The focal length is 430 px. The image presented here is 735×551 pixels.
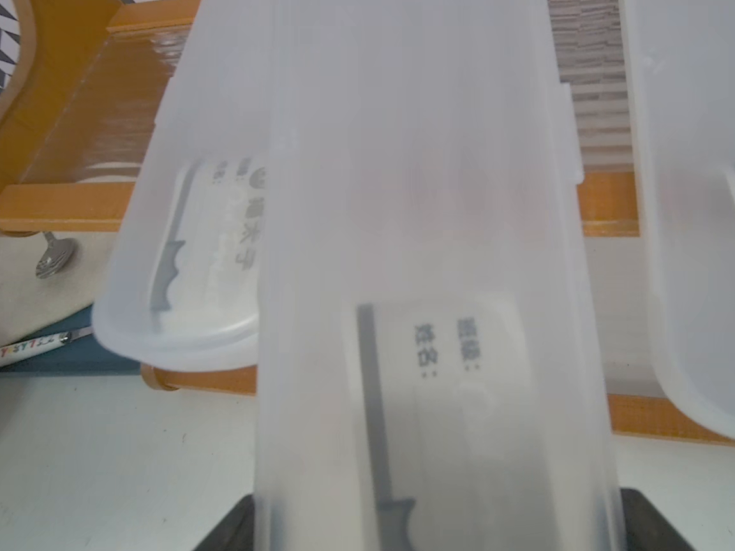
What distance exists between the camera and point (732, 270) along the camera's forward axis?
0.104 metres

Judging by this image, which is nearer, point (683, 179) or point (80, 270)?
point (683, 179)

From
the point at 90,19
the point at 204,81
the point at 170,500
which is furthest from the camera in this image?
the point at 170,500

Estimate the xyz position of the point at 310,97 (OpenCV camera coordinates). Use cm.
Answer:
(-1.4, -4.4, 11.2)

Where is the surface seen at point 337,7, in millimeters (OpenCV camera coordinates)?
(-8, -71, 119)

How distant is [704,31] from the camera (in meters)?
0.128

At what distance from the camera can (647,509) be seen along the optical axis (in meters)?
0.079

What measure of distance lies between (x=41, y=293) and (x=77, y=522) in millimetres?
178

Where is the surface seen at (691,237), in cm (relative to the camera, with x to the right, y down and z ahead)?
(8.9, -1.0, 11.1)

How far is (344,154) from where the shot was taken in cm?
10.5

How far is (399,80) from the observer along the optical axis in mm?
109

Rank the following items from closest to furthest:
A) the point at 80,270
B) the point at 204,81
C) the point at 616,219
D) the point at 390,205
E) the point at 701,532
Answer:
the point at 390,205
the point at 616,219
the point at 204,81
the point at 701,532
the point at 80,270

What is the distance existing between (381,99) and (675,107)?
0.306 feet

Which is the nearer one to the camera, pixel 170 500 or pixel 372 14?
pixel 372 14

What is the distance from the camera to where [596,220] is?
13.1cm

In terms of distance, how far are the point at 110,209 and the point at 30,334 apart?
0.267 m

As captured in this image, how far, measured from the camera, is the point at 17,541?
316 millimetres

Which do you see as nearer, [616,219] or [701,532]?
[616,219]

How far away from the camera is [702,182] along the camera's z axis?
114mm

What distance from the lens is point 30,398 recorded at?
358 millimetres

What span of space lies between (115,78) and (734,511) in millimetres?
401

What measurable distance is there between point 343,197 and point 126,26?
244mm

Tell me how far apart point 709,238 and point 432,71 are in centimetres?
8.5
